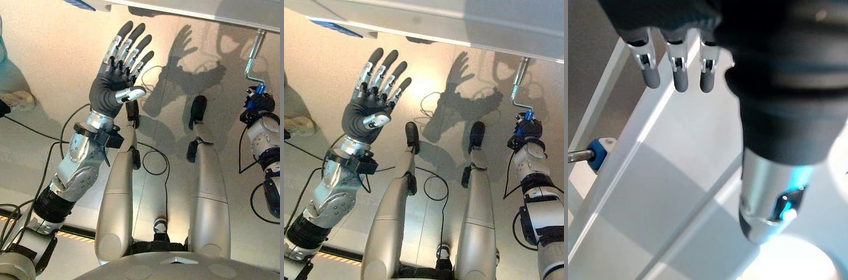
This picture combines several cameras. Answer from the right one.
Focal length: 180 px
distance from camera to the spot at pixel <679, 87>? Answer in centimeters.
18 centimeters
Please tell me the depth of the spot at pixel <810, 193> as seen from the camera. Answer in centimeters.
17 centimeters
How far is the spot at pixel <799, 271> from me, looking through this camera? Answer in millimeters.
172 millimeters
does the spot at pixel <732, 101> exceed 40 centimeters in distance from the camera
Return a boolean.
false
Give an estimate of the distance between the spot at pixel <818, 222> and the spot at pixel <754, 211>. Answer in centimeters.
12 centimeters
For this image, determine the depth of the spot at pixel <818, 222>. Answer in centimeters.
16 centimeters
